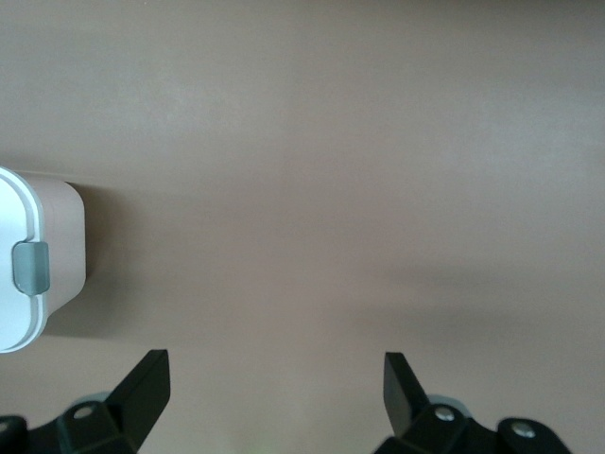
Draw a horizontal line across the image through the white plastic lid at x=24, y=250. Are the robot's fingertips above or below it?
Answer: below
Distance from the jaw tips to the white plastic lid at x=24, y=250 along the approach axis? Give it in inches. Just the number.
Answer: 10.7
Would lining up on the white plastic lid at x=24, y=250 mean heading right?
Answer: no
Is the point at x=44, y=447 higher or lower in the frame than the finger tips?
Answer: lower
